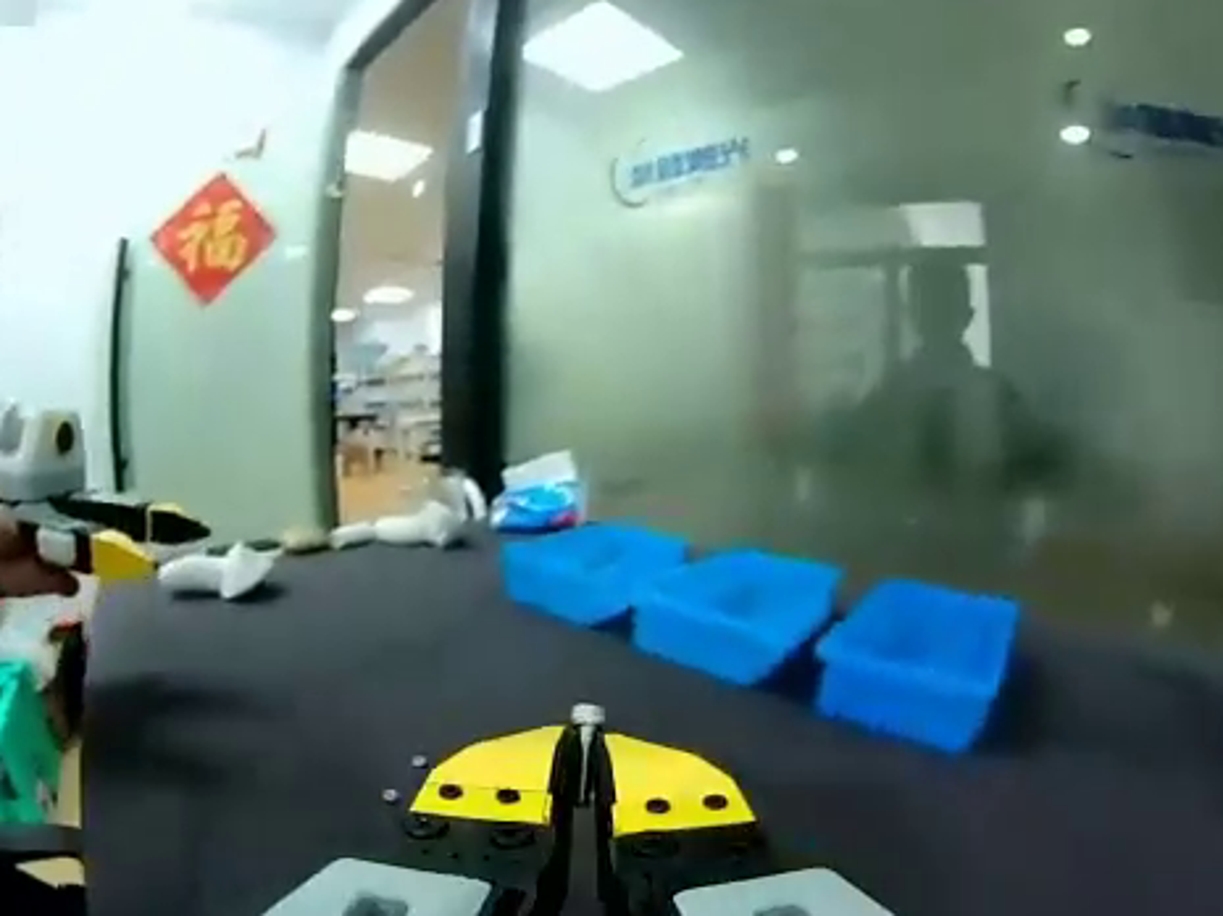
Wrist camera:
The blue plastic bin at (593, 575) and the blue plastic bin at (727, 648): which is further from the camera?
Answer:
the blue plastic bin at (593, 575)
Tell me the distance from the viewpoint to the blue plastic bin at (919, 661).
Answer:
374 mm
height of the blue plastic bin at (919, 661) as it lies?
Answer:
51 mm
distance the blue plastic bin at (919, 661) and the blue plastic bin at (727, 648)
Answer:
171 mm
